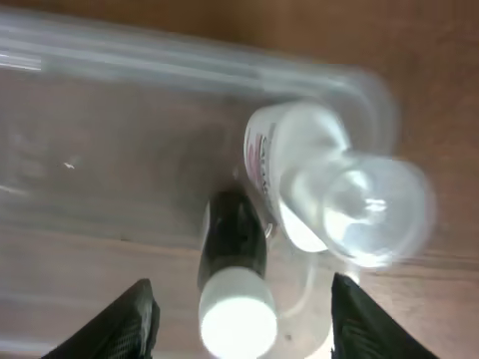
Could you work out how far sideways the hand must move to line up with the white cap seen at 239,321 in millimeters? 4 millimeters to the right
Forward gap along the gripper's axis between gripper tips and the white cap seen at 239,321 in millimeters? 16 millimeters
